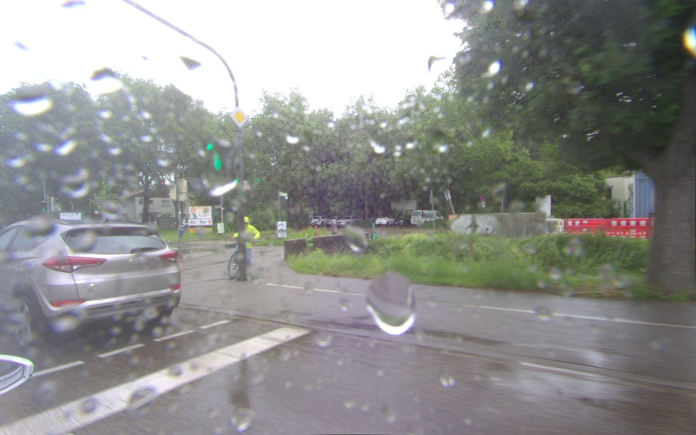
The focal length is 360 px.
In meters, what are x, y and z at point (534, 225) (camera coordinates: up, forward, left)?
(-0.06, 14.71, -7.68)

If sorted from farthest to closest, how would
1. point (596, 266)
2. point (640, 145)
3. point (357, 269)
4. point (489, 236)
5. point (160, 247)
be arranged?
point (489, 236) → point (596, 266) → point (357, 269) → point (640, 145) → point (160, 247)

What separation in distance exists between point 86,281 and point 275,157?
52315 millimetres

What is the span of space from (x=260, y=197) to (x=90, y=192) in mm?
17189

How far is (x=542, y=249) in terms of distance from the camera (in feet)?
41.6

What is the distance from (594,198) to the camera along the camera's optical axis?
28533 millimetres

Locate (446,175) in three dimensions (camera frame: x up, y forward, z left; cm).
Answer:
(601, 4548, -1253)

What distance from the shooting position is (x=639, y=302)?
5897 mm

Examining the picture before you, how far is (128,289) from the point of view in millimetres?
4621

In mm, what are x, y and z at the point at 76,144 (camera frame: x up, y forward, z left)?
(7112, 33239, 25410)

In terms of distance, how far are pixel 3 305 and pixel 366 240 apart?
13166 mm

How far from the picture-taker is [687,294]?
19.0ft

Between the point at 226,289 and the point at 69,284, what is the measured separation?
14.0 ft

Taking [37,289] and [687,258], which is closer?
[37,289]

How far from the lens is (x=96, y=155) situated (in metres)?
34.6

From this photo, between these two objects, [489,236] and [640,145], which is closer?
[640,145]

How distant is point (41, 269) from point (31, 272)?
8.5 inches

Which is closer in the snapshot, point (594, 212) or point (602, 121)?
point (602, 121)

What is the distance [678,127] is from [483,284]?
160 inches

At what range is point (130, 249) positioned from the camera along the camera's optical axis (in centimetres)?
467

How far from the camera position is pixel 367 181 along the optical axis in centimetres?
4259

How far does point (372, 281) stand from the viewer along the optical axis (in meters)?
8.67

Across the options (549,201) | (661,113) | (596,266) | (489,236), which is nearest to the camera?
(661,113)
